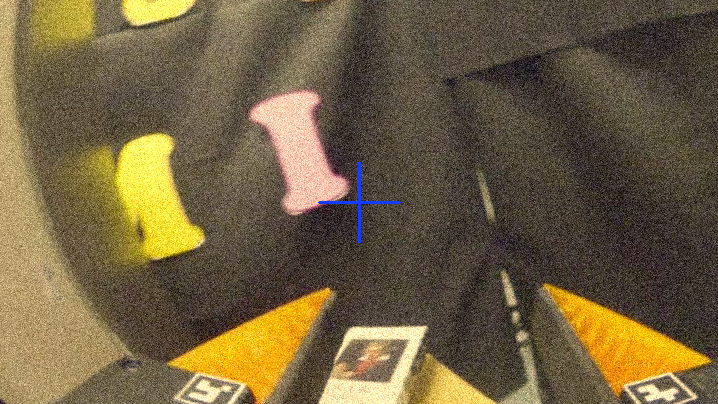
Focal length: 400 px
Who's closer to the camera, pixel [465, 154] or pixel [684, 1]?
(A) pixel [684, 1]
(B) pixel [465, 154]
(A)

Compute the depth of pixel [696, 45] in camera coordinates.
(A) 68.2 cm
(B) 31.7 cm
(B)

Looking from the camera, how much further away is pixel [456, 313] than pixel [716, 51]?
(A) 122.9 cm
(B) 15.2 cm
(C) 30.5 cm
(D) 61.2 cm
(D)

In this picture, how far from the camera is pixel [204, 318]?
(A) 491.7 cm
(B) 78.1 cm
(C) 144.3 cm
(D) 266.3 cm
(B)

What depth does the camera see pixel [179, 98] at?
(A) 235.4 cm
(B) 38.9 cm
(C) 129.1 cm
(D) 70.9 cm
(D)

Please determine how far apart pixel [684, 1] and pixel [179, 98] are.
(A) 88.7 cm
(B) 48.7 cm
(A)

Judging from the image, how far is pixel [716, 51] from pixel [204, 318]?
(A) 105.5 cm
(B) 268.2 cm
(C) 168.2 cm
(A)

